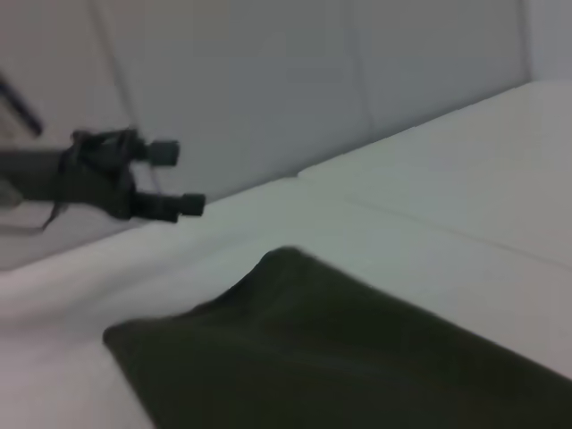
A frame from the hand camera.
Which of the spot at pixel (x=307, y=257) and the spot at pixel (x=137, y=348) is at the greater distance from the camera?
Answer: the spot at pixel (x=307, y=257)
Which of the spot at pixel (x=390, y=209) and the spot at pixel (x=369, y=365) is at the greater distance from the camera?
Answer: the spot at pixel (x=390, y=209)
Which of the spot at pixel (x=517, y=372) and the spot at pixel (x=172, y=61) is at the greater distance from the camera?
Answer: the spot at pixel (x=172, y=61)
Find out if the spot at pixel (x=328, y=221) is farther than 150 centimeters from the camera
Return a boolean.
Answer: false
